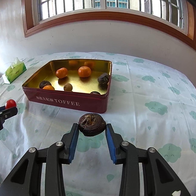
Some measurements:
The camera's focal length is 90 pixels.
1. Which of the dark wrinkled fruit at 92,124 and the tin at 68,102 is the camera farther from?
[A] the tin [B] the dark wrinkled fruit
A
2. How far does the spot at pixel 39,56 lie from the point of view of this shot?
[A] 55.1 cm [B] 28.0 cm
A
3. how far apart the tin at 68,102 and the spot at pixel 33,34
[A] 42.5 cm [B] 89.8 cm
B
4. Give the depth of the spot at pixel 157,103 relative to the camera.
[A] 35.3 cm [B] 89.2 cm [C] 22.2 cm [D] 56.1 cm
C
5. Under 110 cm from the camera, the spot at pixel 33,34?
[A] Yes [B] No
A
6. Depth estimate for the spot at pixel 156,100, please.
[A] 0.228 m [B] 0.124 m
A
